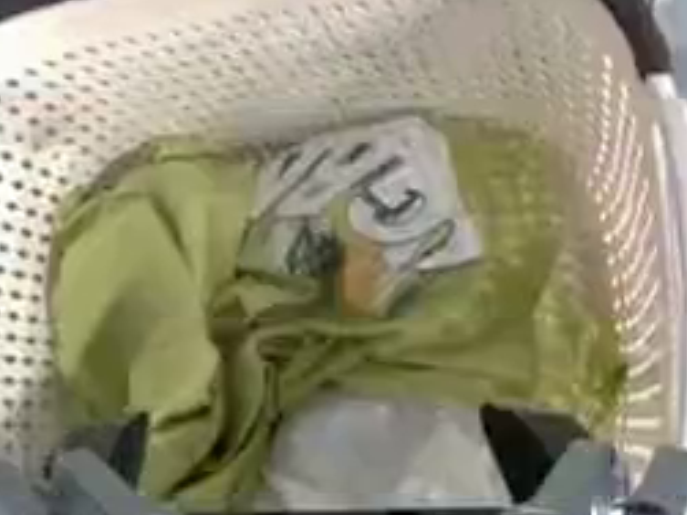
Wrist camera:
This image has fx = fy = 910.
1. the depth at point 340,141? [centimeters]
49
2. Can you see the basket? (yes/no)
Yes
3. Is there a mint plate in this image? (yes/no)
No
